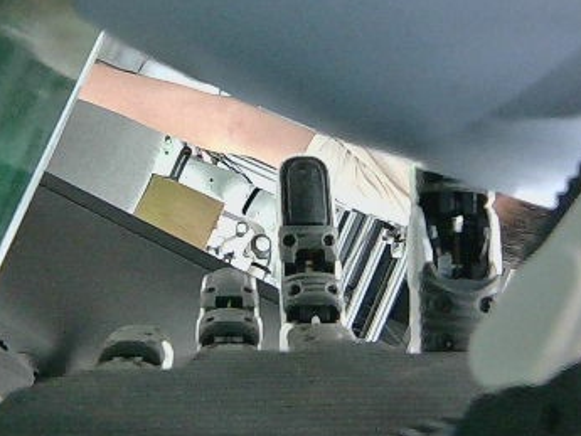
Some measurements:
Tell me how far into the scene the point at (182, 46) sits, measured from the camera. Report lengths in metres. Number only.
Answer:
0.135
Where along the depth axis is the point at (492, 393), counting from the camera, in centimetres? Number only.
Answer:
8.4
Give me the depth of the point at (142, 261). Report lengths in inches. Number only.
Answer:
18.0
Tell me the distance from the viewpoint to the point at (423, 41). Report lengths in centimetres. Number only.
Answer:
11.8
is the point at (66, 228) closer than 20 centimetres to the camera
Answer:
No.
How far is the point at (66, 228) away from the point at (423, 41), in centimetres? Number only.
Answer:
37.4
